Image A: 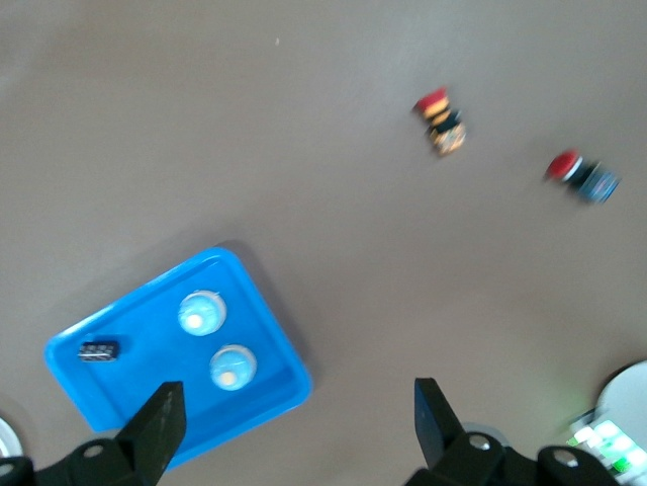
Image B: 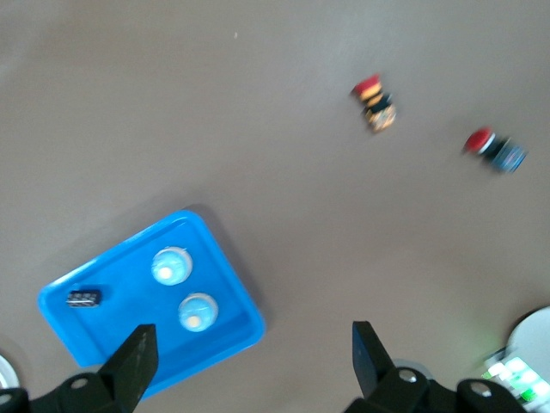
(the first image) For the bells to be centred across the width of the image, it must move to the right.
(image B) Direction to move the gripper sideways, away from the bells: right.
